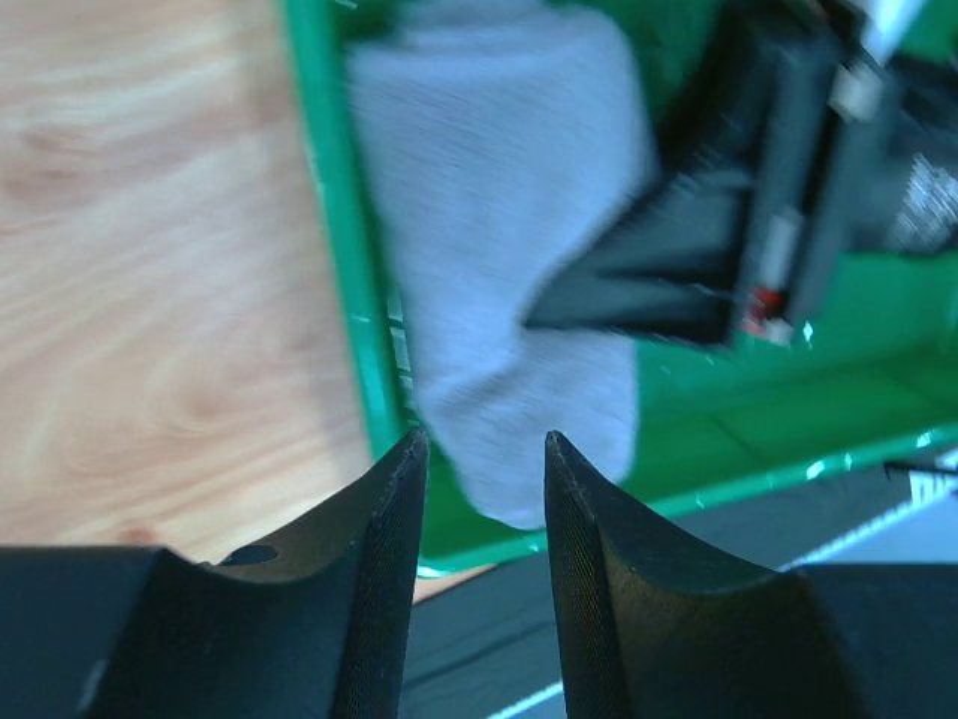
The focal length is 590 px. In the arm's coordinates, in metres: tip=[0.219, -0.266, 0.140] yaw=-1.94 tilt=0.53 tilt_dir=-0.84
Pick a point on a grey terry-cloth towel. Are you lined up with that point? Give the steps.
Grey terry-cloth towel: at (503, 134)
Going straight down, the gripper lands at: (440, 358)
Error right in the picture: about 0.019 m
Error up in the picture: about 0.074 m
Picture right, in the arm's axes = (cos(yaw), sin(yaw)) = (cos(-1.94), sin(-1.94)) = (-0.361, -0.933)
Picture up, in the arm's axes = (-sin(yaw), cos(yaw)) = (0.933, -0.361)
Move = error right * picture right + error up * picture up = 0.019 * (-0.361, -0.933) + 0.074 * (0.933, -0.361) = (0.062, -0.044) m
Target = tip + move = (0.219, -0.266) + (0.062, -0.044) = (0.281, -0.310) m
Distance to move = sqrt(0.062^2 + (-0.044)^2) = 0.076 m
Lined up (within 0.02 m)? 0.076 >= 0.02, so no
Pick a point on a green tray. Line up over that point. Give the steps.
Green tray: at (753, 420)
Going straight down, the gripper lands at: (440, 358)
Error right in the picture: about 0.182 m
Error up in the picture: about -0.073 m
Picture right, in the arm's axes = (cos(yaw), sin(yaw)) = (cos(-1.94), sin(-1.94)) = (-0.361, -0.933)
Picture up, in the arm's axes = (-sin(yaw), cos(yaw)) = (0.933, -0.361)
Move = error right * picture right + error up * picture up = 0.182 * (-0.361, -0.933) + (-0.073) * (0.933, -0.361) = (-0.134, -0.143) m
Target = tip + move = (0.219, -0.266) + (-0.134, -0.143) = (0.085, -0.409) m
Distance to move = sqrt((-0.134)^2 + (-0.143)^2) = 0.196 m
Lined up already (within 0.02 m)? 0.196 >= 0.02, so no
